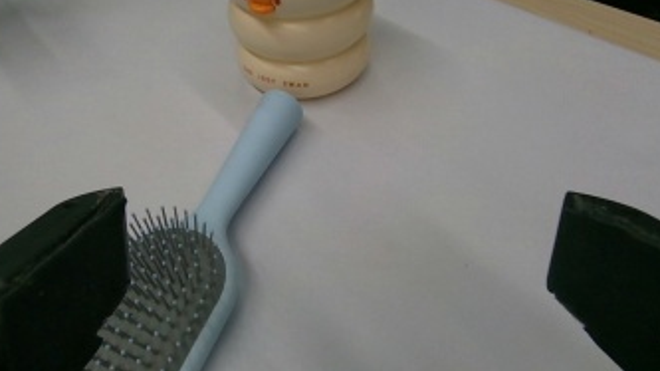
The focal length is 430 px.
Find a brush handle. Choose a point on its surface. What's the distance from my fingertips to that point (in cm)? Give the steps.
Where the fingertips would meet: pixel (328, 193), depth ≈ 11.2 cm
Brush handle: pixel (276, 118), depth ≈ 27.6 cm
Ahead = object depth − fingertip depth = 27.6 − 11.2 = 16.4 cm
Right of the fingertips ≈ -2.1 cm
Down from the fingertips ≈ -3.9 cm
Distance = √(ahead² + right² + down²) = √(16.4² + (-2.1)² + (-3.9)²) = 17.0 cm
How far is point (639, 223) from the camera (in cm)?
7.0
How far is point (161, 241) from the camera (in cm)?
21.7
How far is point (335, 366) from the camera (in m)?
0.196
